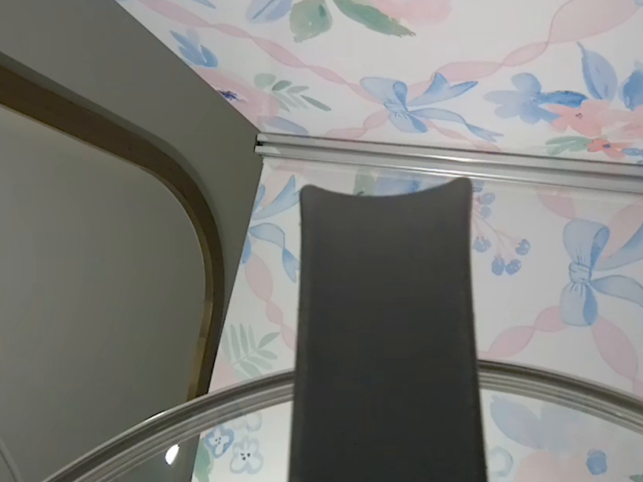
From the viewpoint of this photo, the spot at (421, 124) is 75.0 cm away.
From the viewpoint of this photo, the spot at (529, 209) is 75.0 cm away.
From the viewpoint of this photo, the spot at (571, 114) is 60.2 cm away.
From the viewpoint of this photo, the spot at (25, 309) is 129.8 cm away.
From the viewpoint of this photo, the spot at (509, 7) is 46.6 cm away.
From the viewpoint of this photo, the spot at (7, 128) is 118.5 cm away.
